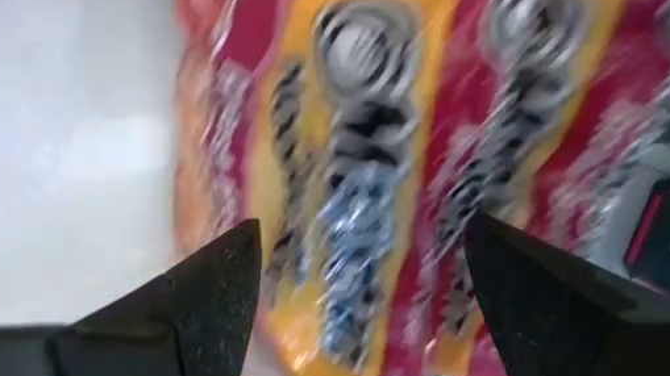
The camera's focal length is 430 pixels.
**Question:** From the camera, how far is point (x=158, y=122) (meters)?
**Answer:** 0.154

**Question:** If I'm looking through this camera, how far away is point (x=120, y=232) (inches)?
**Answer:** 6.6

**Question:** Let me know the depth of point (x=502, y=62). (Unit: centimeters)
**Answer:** 7.8

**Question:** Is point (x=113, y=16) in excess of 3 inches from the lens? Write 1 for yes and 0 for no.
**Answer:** 1

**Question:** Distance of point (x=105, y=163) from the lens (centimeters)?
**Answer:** 15.3

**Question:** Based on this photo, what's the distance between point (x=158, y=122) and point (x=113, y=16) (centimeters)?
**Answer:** 3.9

